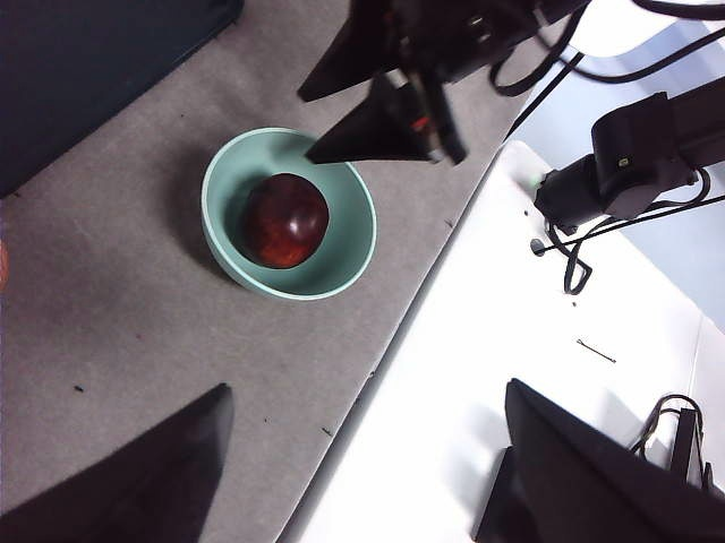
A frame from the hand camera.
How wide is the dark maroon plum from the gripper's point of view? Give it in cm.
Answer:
5.5cm.
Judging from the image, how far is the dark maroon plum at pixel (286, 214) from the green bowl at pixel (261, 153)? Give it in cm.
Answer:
5.8cm.
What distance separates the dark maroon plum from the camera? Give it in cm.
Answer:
33.4cm.
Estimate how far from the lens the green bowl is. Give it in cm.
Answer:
36.2cm.
